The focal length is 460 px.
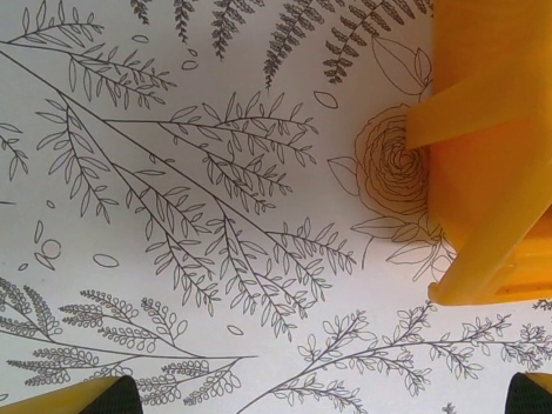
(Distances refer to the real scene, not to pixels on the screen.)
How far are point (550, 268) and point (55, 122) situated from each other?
157 mm

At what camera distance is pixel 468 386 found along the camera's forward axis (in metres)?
0.164

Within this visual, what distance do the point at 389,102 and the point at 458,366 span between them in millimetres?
100

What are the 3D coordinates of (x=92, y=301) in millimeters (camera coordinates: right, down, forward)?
(-59, 30, 150)

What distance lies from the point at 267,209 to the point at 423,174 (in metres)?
0.058

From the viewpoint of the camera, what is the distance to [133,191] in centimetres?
15.2

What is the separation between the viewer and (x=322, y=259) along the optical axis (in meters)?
0.158

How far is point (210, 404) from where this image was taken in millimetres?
154

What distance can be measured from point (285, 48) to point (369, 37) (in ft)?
0.099

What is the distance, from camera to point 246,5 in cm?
15.6

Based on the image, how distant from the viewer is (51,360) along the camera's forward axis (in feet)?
0.487

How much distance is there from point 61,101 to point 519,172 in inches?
5.26

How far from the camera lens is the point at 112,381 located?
0.288 feet

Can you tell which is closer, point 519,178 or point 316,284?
point 519,178

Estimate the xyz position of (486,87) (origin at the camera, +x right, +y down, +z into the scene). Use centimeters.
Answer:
(4.9, -2.8, 10.4)

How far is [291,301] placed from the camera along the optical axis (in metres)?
0.157

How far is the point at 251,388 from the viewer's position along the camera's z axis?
0.509 feet

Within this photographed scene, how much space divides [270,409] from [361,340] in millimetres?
40

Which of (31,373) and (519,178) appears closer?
(519,178)

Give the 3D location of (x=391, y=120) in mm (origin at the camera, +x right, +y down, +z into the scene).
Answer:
(41, -31, 161)

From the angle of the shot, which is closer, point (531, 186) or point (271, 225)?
point (531, 186)
